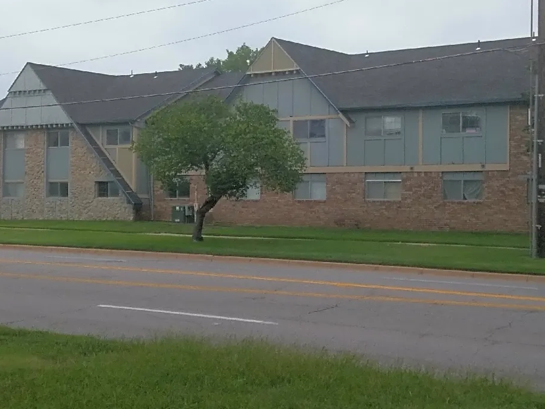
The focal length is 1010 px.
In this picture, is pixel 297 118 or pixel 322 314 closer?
pixel 322 314

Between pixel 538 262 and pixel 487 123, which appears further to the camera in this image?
pixel 487 123

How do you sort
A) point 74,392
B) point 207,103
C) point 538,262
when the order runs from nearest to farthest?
point 74,392, point 538,262, point 207,103

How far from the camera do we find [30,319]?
1446cm

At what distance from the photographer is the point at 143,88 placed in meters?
56.9

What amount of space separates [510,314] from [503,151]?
1029 inches

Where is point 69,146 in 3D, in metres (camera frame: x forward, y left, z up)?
(53.60, 10.79, 3.09)

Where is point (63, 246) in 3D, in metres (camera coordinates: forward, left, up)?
(31.37, 6.48, -1.28)

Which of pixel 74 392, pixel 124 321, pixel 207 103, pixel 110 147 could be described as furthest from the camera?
pixel 110 147

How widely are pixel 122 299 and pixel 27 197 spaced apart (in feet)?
129

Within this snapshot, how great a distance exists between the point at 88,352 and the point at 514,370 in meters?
4.37

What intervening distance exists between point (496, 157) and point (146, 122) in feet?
47.5

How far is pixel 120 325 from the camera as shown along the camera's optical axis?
45.9ft

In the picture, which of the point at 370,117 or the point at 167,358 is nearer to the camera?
the point at 167,358

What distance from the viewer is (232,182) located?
106ft

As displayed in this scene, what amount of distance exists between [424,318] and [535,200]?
1200 centimetres

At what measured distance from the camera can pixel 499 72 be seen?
42147 mm

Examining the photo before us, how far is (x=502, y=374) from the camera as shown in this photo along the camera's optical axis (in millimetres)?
10177

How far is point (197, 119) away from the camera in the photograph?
32.2 metres

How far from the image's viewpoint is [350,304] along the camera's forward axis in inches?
643

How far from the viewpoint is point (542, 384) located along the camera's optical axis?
985 cm

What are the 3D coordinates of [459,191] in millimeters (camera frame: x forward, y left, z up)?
(41726, -7679, 559)

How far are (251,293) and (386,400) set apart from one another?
407 inches
